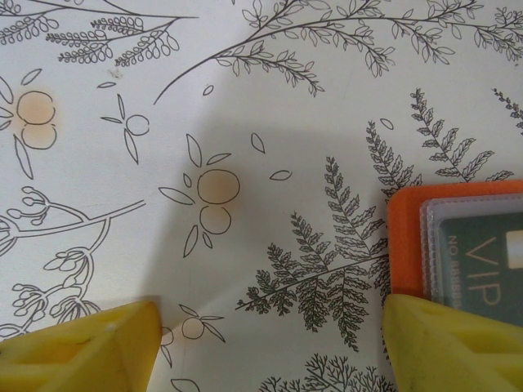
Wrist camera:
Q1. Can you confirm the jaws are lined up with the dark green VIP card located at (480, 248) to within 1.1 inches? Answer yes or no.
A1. no

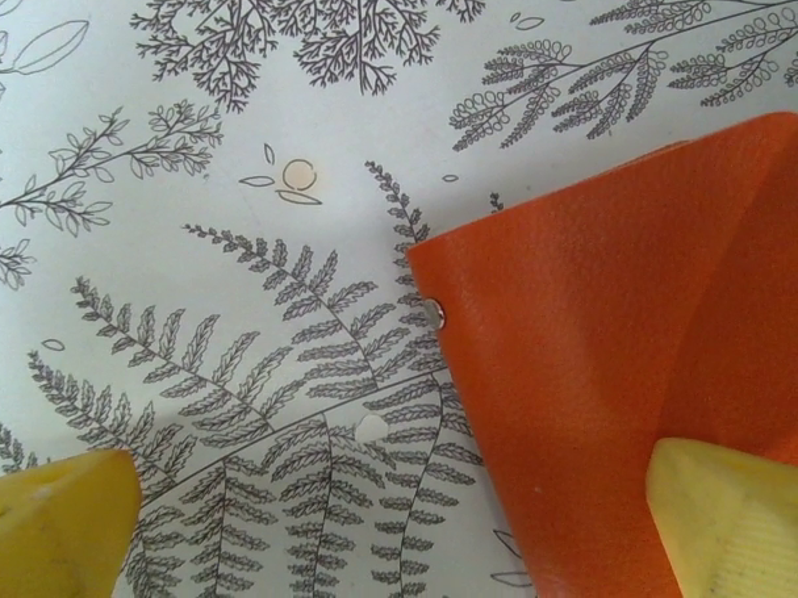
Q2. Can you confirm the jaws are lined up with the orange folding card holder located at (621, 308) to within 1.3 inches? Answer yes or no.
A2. no

